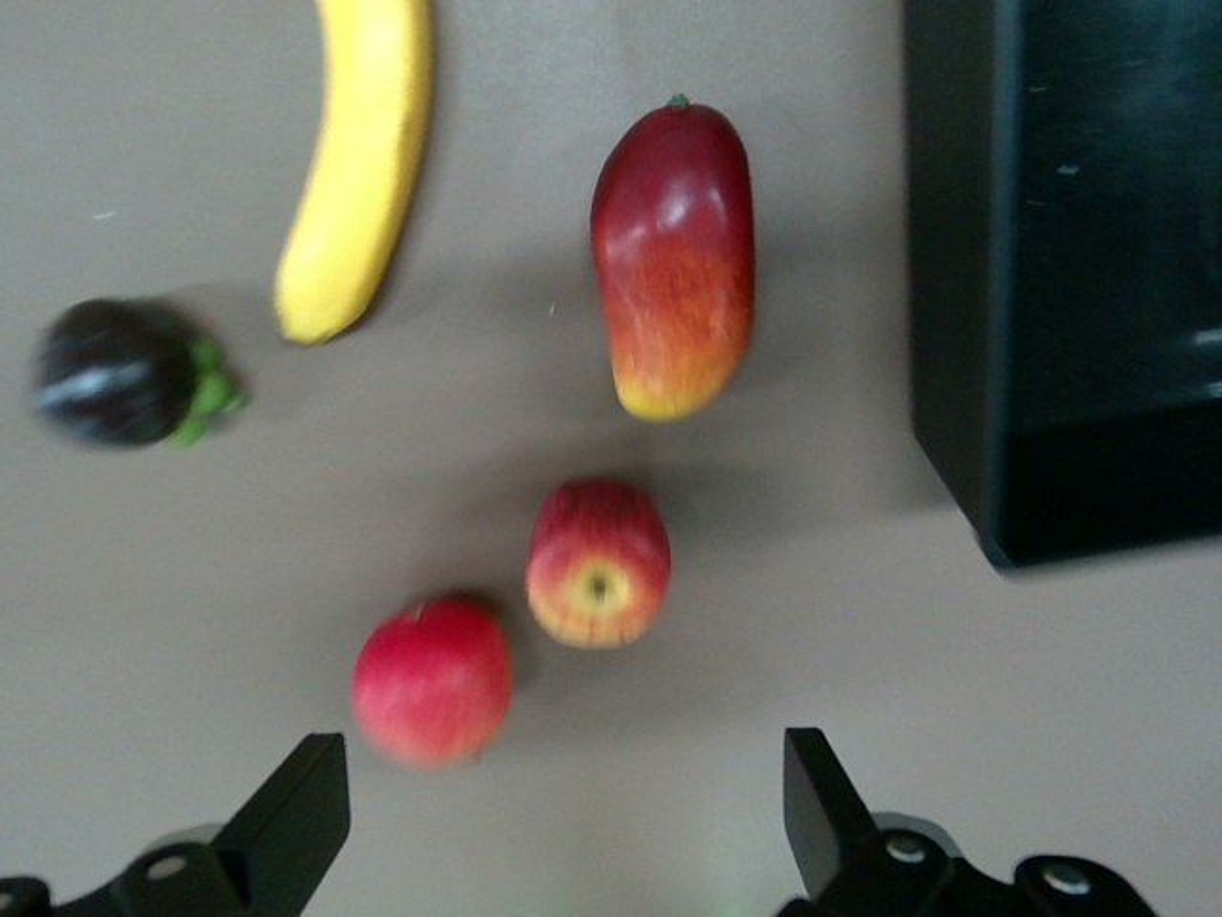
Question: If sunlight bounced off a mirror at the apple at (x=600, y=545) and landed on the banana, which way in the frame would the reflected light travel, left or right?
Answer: left

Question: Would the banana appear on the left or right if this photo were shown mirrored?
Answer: right

